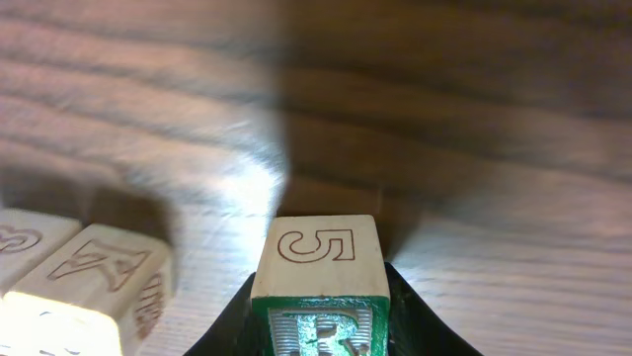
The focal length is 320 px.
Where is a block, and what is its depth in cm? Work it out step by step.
Location: (319, 296)
Edge pixels: (253, 285), (387, 285)
Size in the image = 387 - 253 = 134 px
True size: about 3.1 cm
Distance = focal length * true size / size in the image = 320 * 3.1 / 134 = 7.4 cm
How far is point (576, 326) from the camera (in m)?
0.10
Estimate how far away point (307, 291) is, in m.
0.07
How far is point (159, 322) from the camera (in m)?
0.13
